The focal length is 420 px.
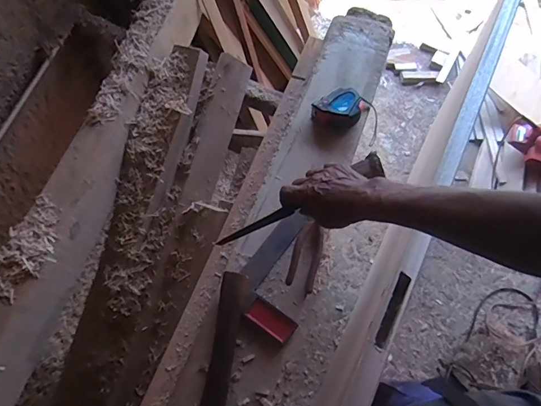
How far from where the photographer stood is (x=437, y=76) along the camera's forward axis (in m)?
1.640

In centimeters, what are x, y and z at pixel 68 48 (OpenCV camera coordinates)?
(-46.9, -36.1, 99.2)

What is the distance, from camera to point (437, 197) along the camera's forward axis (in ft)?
1.413

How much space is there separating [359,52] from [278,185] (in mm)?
339

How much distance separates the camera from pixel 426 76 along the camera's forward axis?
1.659 metres

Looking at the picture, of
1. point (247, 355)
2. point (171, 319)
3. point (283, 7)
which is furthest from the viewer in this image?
point (283, 7)

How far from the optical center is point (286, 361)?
1256 millimetres

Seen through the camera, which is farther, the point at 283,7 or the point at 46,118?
the point at 283,7

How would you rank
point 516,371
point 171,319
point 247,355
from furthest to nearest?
1. point 516,371
2. point 171,319
3. point 247,355

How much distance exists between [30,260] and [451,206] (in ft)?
2.003

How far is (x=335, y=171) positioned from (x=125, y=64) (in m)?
0.491

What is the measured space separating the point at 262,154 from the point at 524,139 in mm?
1036

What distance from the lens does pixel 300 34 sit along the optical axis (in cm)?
145.0

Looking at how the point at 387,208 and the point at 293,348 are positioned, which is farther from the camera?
the point at 293,348

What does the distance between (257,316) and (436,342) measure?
2.890ft

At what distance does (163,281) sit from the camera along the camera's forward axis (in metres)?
0.882

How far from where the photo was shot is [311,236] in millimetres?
676

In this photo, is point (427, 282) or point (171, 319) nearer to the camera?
point (171, 319)

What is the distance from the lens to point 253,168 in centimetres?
83.3

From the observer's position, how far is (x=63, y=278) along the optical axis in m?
0.731

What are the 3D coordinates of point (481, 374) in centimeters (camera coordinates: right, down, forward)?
(63.0, 51.1, 121.3)

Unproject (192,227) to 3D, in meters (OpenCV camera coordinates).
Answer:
(-0.163, 0.051, 0.879)

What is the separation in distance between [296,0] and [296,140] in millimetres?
798
